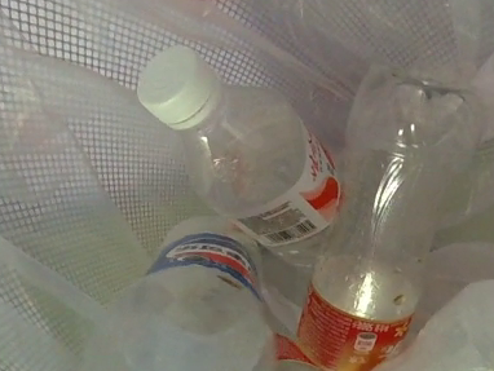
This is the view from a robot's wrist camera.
Query: If the white cap at (x=179, y=87) stays put, which way does the white-capped bottle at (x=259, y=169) go to reach it, right or left?
Result: left
Query: Compared to the white-capped bottle, does the bin at (x=0, y=319) lie to the left or the right in this wrist-camera image?
Result: left
Query: In the image, to move the white-capped bottle to the white cap at (x=179, y=87), is the direction down or up?
Result: up
Query: Given a maximum jaw aperture of 0.029 metres, is the white-capped bottle too wide to be grasped between the jaws? (Y/N)
Result: Y
